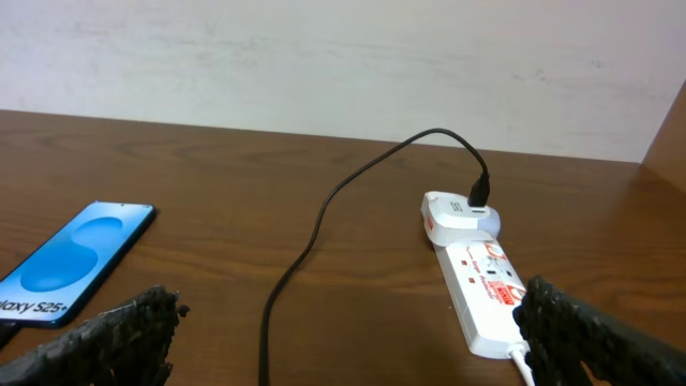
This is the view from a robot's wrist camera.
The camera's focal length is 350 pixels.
Distance of the phone from the gripper fingertips? Tell me briefly.

roughly 30.4 centimeters

What's the horizontal offset of the power strip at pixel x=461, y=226 from the tool tip in this view? Tell me briefly.

11.5 centimeters right, more or less.

Camera distance of the power strip? Tell me briefly.

It's 33.2 centimeters away.

